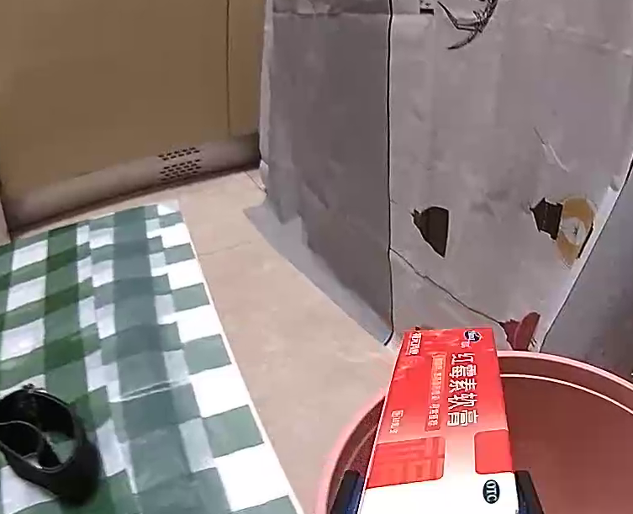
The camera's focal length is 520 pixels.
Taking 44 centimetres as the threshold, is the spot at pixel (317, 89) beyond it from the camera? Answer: Yes
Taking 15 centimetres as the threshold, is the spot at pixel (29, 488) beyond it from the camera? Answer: Yes
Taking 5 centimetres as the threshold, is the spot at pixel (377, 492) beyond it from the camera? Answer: Yes
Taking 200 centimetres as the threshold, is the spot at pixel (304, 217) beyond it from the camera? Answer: No
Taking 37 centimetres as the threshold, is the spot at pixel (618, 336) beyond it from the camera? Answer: No
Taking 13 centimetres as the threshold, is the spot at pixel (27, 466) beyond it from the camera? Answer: Yes
